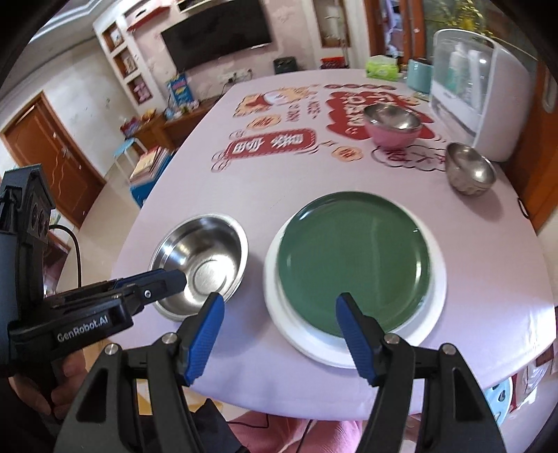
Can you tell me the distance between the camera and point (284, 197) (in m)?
0.34

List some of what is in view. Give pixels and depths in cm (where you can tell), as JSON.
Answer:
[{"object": "clear domed cover", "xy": [488, 94]}, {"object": "counter", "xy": [279, 195], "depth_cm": 34.7}, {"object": "green tissue pack", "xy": [381, 68]}]

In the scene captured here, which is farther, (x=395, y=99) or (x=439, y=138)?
(x=395, y=99)

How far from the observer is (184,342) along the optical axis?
0.248 feet

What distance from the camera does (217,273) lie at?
29.1 centimetres

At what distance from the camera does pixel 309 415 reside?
172 millimetres

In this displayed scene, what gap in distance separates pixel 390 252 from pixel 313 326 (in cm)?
11.8

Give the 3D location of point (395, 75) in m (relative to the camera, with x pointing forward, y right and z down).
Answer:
(0.562, 0.456, -0.653)

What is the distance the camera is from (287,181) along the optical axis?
36.2 cm

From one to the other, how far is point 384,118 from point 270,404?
1.689 ft

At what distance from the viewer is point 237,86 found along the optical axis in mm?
821

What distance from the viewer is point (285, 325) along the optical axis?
0.22 metres

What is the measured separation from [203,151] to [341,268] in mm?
465

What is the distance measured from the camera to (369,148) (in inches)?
14.59

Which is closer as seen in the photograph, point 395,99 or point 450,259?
point 450,259

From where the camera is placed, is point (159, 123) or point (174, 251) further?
point (159, 123)

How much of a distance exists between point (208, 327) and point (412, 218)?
24.7 cm

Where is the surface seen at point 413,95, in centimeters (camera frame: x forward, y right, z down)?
(49.7, 45.7, -49.7)
